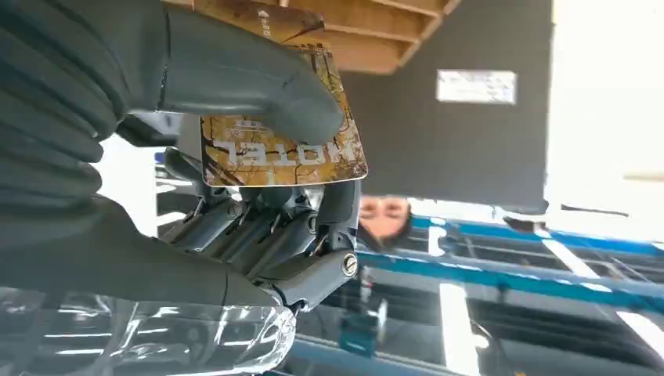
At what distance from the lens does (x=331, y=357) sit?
1917 millimetres

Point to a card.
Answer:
(283,150)
